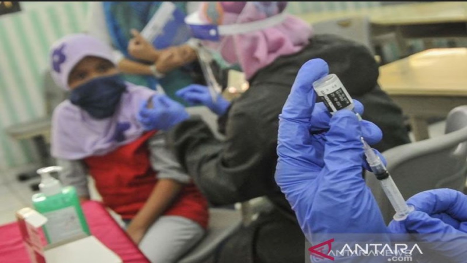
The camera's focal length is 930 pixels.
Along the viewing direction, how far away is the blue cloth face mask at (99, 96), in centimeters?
~243.9 cm

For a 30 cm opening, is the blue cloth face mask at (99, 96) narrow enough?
Yes

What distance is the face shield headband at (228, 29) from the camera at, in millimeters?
~2144 mm

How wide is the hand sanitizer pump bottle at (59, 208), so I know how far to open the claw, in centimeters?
~7.8 cm

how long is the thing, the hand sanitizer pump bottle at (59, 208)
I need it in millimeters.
~155 mm

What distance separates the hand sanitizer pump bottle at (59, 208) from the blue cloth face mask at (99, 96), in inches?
~23.7 in

